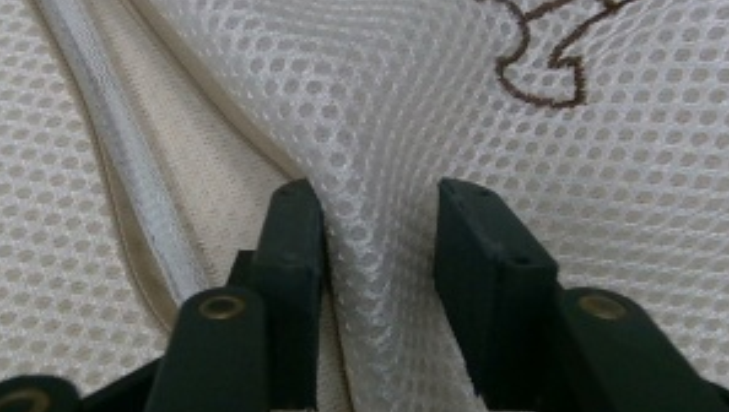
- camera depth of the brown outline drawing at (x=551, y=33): 14 centimeters
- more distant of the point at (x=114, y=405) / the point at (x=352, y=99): the point at (x=352, y=99)
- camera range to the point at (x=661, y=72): 13 centimeters
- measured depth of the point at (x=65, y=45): 13 centimeters
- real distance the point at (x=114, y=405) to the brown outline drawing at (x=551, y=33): 13 centimeters
